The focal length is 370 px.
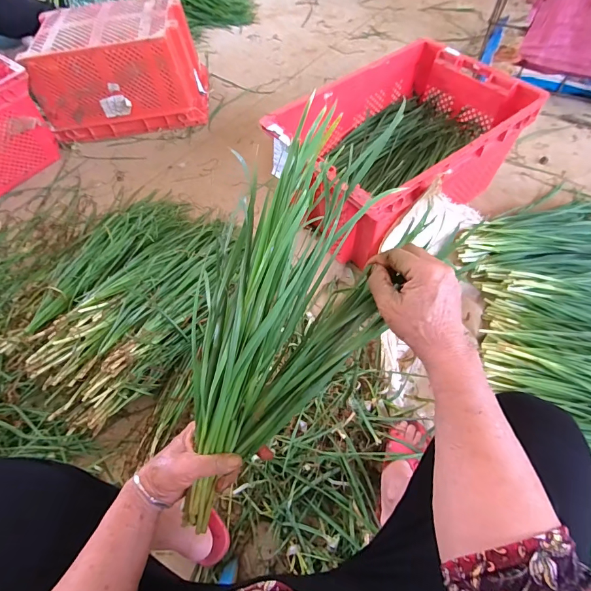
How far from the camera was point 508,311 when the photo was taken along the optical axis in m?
0.921

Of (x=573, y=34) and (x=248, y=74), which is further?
(x=248, y=74)

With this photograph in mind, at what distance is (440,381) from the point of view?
346 mm

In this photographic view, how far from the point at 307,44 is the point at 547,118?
3.692 feet

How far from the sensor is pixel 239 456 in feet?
1.373

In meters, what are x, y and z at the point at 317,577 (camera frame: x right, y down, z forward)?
(0.023, 0.311, 0.406)

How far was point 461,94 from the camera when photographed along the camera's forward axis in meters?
1.110

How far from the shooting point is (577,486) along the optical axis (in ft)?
1.221

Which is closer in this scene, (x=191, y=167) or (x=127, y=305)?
(x=127, y=305)

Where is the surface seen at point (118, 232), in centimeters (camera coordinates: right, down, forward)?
(-53.7, -19.0, 109.0)

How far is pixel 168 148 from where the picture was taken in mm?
1416

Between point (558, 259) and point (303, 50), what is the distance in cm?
150.5

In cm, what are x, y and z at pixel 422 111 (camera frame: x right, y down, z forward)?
(39.5, -57.6, 116.7)

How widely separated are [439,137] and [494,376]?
0.726m

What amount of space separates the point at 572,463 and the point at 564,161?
1.283 meters

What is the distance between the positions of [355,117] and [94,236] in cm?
88.0

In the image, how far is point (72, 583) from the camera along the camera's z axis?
34.5cm

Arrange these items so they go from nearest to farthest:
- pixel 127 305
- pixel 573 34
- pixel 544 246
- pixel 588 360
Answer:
1. pixel 588 360
2. pixel 127 305
3. pixel 544 246
4. pixel 573 34

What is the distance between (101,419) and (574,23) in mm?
1896

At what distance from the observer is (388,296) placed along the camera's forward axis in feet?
1.215

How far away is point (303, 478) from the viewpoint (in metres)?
0.763

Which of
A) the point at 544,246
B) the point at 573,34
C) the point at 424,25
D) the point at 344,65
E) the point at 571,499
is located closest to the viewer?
the point at 571,499
